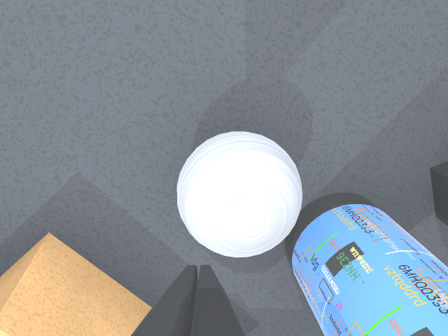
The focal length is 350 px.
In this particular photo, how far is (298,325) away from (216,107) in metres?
0.160

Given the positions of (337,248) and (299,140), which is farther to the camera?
(299,140)

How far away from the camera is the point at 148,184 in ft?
0.614

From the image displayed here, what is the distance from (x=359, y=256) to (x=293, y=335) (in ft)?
0.385

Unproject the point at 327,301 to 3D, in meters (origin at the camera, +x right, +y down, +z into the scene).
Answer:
(0.046, 0.059, 0.155)

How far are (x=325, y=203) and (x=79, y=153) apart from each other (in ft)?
0.439

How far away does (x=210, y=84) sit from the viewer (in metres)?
0.172

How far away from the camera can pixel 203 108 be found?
0.578 ft

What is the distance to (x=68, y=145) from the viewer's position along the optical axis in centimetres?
17.4

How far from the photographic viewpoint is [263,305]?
0.229m

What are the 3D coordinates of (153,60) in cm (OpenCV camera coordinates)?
(-3.3, -5.1, 16.5)

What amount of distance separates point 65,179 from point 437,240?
228 millimetres

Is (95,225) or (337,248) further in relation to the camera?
(95,225)

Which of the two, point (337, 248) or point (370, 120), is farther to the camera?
point (370, 120)

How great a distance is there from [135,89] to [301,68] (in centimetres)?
8.2

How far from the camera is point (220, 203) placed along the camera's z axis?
0.446ft

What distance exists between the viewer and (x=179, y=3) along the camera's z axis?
6.19 inches

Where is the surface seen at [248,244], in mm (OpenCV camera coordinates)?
(10, 31, 143)

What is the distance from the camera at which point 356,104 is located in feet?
0.610

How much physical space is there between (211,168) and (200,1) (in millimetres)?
77

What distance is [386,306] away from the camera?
0.425 ft
